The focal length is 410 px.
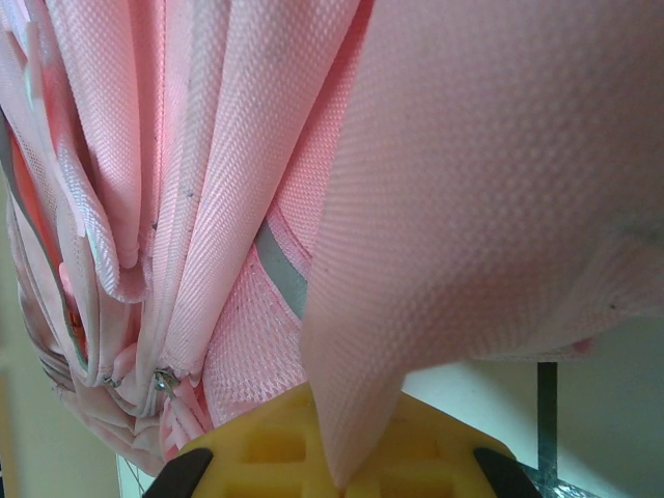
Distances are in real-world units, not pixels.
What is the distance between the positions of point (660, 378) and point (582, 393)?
0.045 feet

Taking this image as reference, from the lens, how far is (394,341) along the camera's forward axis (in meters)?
0.06

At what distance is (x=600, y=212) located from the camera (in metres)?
0.06

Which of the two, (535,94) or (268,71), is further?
(268,71)

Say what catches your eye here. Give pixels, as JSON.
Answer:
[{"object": "grey reflective strip", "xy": [279, 266]}]

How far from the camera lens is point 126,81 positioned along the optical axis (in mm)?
115

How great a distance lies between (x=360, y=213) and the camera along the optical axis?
6.9 centimetres

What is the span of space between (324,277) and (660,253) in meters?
0.05

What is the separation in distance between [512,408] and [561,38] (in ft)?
0.26

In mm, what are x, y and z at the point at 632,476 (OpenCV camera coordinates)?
(58, 43, 78)

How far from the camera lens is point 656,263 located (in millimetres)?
63

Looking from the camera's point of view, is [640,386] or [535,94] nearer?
[535,94]

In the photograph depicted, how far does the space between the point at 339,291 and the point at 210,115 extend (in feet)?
0.19

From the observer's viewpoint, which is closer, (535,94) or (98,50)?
(535,94)

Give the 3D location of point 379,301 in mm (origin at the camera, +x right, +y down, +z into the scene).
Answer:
(8, 8, 65)

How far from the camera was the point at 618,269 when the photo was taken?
0.06 metres

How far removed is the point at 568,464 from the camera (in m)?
0.09

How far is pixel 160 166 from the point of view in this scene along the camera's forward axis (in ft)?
0.41
